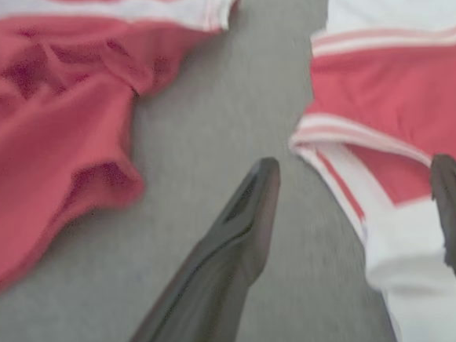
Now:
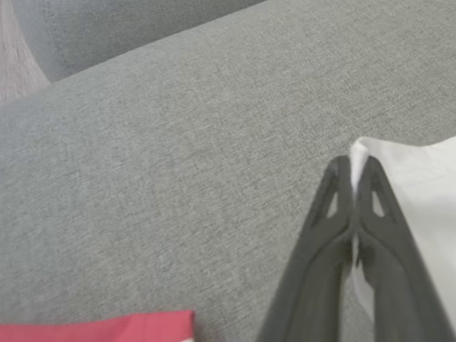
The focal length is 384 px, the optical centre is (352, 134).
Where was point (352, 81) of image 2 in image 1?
out of view
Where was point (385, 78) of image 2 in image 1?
out of view
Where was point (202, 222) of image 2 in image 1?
out of view
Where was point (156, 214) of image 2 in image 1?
out of view
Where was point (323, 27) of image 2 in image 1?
out of view
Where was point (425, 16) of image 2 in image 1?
out of view
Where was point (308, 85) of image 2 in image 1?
out of view
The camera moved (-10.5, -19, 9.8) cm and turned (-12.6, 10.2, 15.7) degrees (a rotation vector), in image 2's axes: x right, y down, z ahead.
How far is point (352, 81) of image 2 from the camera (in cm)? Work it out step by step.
Match in image 1: out of view, so can't triangulate
Depth ≈ 20.6 cm
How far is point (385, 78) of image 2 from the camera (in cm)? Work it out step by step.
Match in image 1: out of view, so can't triangulate
Depth ≈ 20.6 cm
